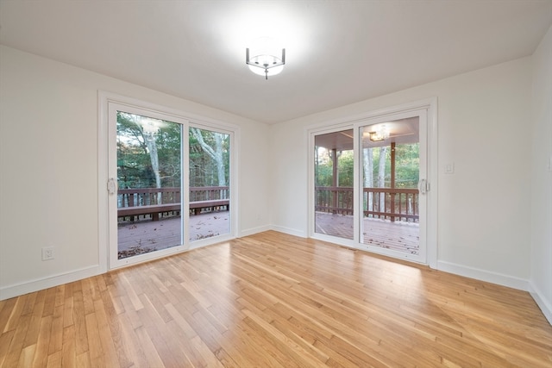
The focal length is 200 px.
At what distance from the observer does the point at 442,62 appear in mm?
2186

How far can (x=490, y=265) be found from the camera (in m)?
2.27

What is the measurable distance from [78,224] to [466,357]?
3711mm

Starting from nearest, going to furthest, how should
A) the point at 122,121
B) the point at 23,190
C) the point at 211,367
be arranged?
the point at 211,367
the point at 23,190
the point at 122,121

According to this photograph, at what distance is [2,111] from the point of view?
1.95 metres

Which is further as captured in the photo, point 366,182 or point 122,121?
point 366,182

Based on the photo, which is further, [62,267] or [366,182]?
[366,182]

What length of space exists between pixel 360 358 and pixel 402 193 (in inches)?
99.6

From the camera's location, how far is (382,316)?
1.69m

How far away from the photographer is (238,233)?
159 inches

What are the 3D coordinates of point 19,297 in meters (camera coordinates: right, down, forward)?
(-2.48, 1.10, 1.96)

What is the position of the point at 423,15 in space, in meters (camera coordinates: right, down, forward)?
(1.13, -1.29, 1.56)

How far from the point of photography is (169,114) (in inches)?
122

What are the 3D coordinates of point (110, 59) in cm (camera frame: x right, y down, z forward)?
(-175, -132, 216)

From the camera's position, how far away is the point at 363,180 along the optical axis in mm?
3408

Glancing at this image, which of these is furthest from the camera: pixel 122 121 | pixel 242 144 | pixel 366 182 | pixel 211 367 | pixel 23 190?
pixel 242 144

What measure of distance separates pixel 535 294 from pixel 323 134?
3219mm

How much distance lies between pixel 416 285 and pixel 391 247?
98 cm

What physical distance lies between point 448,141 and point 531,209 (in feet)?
3.33

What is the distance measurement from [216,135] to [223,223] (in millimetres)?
1711

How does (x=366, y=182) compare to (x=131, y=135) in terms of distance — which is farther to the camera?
(x=366, y=182)

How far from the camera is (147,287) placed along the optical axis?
2.16 metres

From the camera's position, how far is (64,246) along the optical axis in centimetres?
226
